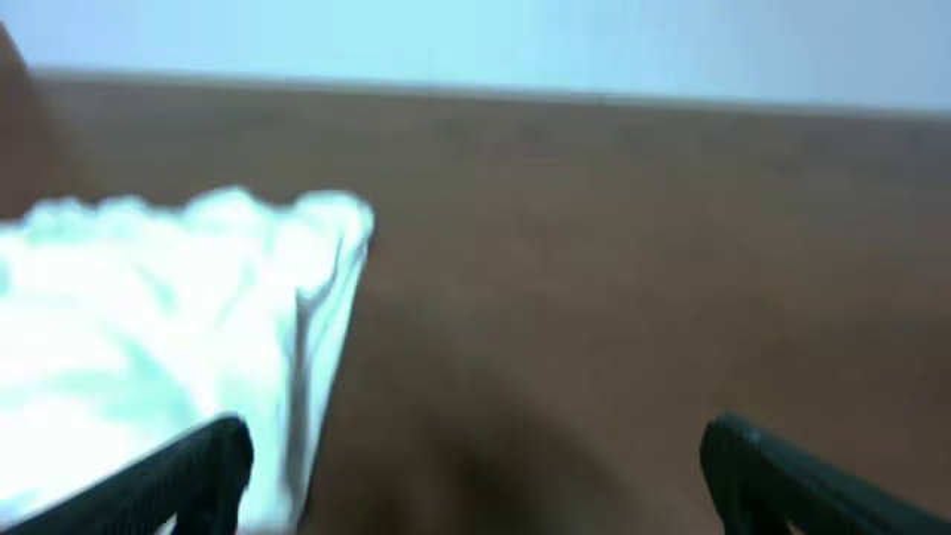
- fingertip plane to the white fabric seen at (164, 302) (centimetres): 16.9
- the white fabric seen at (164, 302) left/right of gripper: left
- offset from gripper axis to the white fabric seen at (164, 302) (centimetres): left by 18.2 / down by 6.8
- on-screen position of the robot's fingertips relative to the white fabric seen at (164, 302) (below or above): below
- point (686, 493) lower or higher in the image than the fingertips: lower
